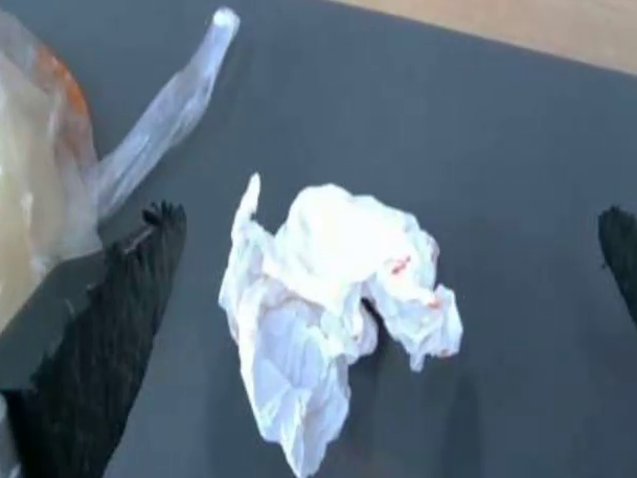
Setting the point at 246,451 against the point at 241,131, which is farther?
the point at 241,131

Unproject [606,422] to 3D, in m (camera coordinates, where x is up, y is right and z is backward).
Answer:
(-0.043, 0.089, -0.154)

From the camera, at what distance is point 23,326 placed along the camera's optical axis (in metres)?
0.084

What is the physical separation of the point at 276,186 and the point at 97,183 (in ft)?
0.179

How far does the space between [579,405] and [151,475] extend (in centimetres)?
12.6

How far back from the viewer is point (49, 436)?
0.251ft

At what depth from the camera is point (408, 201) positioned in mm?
180

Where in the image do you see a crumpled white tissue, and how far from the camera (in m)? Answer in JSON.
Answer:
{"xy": [339, 306], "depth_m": 0.133}

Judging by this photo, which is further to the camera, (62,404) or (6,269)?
(6,269)

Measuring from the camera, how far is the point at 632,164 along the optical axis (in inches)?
7.78

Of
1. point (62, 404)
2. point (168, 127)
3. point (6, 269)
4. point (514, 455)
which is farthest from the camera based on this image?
point (168, 127)

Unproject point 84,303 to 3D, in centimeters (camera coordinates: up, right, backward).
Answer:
(-0.8, -3.8, -8.7)

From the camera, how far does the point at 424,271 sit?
12.4 cm

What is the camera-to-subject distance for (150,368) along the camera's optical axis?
0.148 metres

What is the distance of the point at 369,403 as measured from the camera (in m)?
0.150

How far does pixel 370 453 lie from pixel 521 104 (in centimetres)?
12.6

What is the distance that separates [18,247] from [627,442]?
0.173 m

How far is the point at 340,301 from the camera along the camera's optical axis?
133 mm
